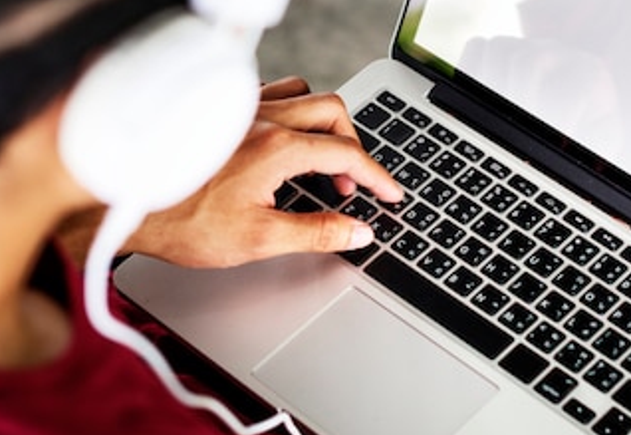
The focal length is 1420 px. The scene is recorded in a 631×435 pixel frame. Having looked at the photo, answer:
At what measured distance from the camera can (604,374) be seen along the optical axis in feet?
3.37

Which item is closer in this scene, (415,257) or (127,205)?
(127,205)

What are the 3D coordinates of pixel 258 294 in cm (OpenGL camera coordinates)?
(-4, -6, -108)

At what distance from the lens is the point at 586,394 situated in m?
1.02

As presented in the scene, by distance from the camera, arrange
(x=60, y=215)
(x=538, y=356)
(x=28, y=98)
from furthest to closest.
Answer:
(x=538, y=356)
(x=60, y=215)
(x=28, y=98)

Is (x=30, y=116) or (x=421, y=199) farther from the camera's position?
(x=421, y=199)

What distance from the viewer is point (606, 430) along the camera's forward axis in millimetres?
997

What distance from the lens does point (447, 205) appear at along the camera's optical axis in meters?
1.13

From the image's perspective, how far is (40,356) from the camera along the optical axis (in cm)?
82

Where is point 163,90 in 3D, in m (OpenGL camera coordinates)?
(-0.07, 0.06, -0.70)

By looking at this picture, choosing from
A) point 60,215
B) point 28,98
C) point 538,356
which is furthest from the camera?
point 538,356

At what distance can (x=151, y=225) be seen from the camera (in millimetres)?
1045

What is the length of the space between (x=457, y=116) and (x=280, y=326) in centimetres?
25

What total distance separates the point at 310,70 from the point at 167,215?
90cm

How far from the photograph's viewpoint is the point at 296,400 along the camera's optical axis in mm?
1033

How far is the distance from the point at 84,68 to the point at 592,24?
1.77 ft

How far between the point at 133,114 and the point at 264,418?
0.43 metres

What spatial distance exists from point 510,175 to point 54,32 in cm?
59

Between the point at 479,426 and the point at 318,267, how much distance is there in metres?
0.18

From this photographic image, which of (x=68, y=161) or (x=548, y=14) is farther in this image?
(x=548, y=14)

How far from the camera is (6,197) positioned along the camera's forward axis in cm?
72

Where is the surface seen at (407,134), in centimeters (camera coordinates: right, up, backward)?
(8, 7, -118)

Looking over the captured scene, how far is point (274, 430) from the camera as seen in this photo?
1046mm
